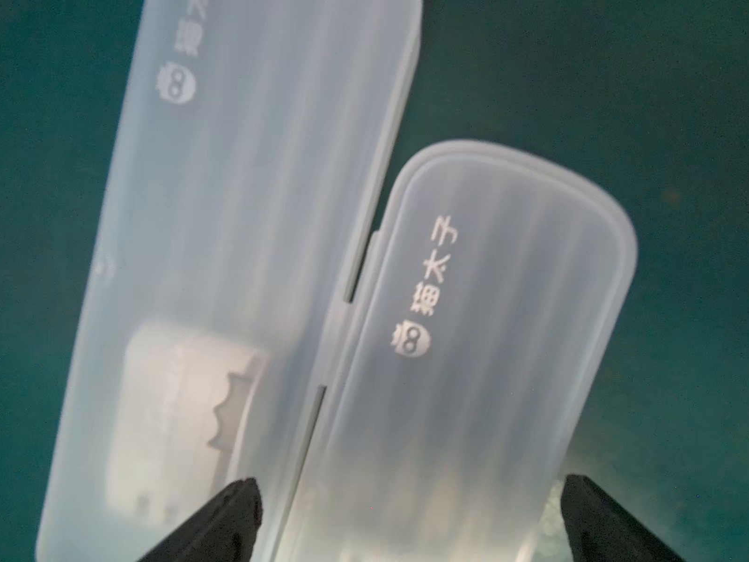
### To reach the labelled case at (240, 244), does the printed case at (479, 364) need to go left or right, judging by the image?
left

### On screen, must the labelled case at (240, 244) move down or up to reach the printed case at (479, 364)?
down

